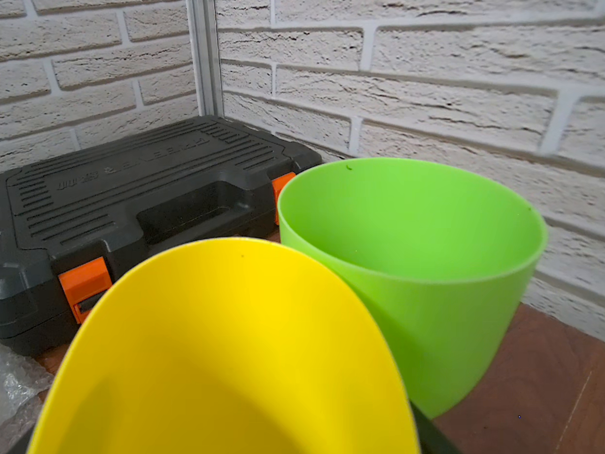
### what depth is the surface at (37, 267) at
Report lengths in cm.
21.3 cm

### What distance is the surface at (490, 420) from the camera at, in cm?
24.3 cm

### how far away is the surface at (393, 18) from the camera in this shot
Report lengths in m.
0.345 m

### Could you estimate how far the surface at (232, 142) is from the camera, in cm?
44.0 cm

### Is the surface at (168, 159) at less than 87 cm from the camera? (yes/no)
yes

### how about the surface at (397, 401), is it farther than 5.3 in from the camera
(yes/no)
no

